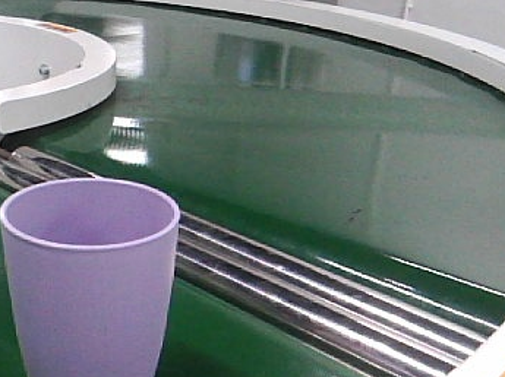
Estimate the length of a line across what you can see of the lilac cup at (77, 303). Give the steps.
Real size ≈ 6.7 cm
Opposite edges: (12, 311), (170, 292)
Apparent size = √((170 − 12)² + (311 − 292)²) = 159 px
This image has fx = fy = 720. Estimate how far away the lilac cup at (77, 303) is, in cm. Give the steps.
Depth = focal length × real size ÷ apparent size = 720 × 6.7 ÷ 159 = 30.3 cm
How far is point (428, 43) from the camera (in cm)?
108.7
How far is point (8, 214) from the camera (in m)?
0.308
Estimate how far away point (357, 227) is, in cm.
54.7
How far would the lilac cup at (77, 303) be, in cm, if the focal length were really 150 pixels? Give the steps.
Depth = focal length × real size ÷ apparent size = 150 × 6.7 ÷ 159 = 6.3 cm
